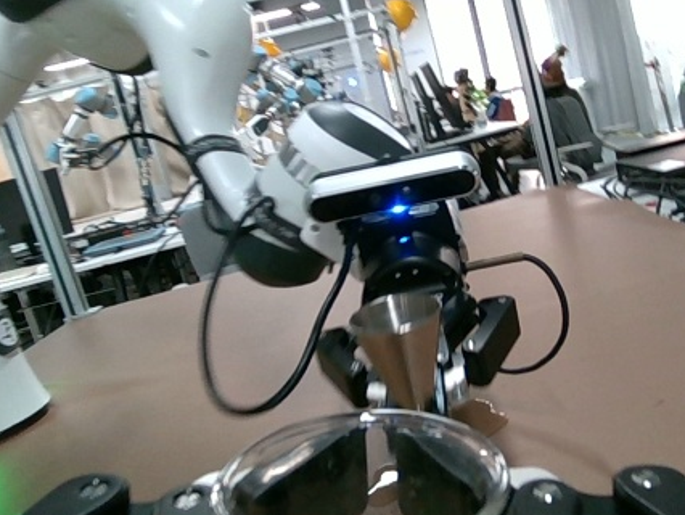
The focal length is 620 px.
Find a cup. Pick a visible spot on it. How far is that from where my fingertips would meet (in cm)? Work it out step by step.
Where the fingertips would meet: pixel (386, 433), depth ≈ 16.4 cm
Cup: pixel (370, 501), depth ≈ 14.3 cm
Ahead = object depth − fingertip depth = 14.3 − 16.4 = -2.1 cm
Right of the fingertips ≈ -0.2 cm
Down from the fingertips ≈ 0.8 cm
Total distance = √(ahead² + right² + down²) = √((-2.1)² + (-0.2)² + 0.8²) = 2.3 cm
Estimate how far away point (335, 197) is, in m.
0.40
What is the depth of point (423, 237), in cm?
40.0
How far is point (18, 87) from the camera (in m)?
0.74
